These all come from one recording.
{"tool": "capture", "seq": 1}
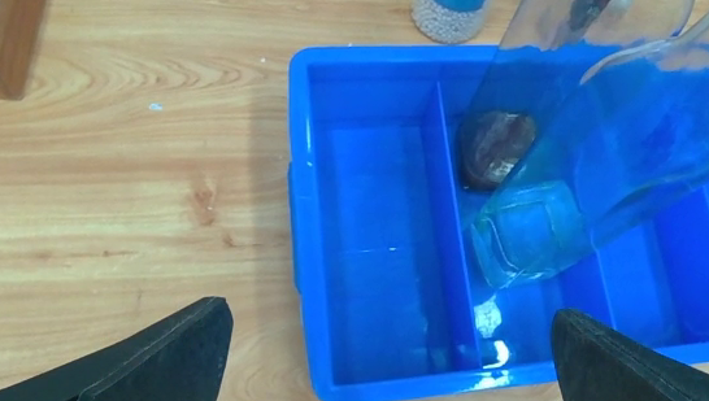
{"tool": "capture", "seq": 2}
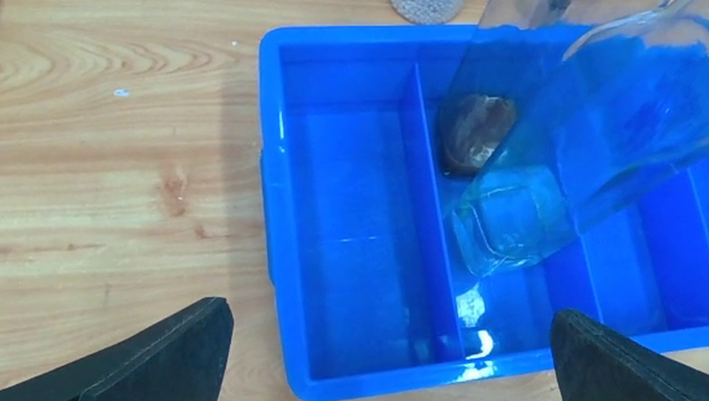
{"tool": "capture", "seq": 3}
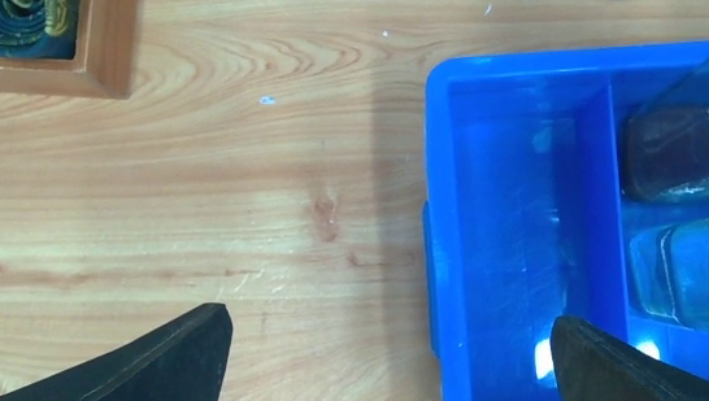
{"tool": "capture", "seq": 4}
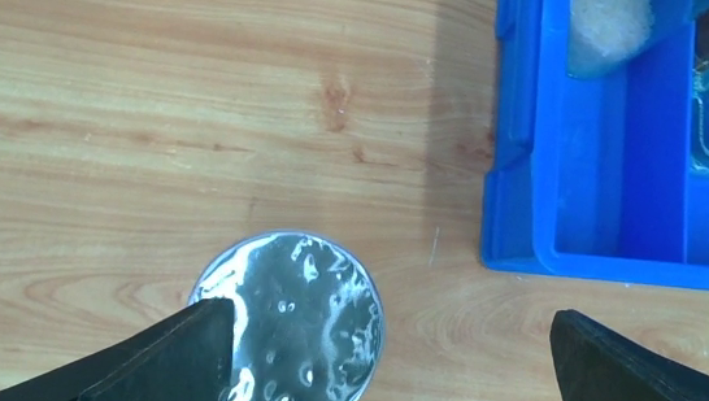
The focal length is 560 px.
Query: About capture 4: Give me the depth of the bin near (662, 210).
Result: Around 28.8 centimeters.
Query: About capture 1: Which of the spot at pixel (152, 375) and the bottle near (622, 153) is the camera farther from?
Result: The bottle near (622, 153) lies farther out.
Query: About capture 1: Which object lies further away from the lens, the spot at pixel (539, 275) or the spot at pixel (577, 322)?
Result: The spot at pixel (539, 275) is farther.
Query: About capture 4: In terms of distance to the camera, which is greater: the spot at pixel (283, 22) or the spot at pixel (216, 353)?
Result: Probably the spot at pixel (283, 22).
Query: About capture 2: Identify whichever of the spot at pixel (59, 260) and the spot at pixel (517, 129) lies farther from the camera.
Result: I think the spot at pixel (59, 260).
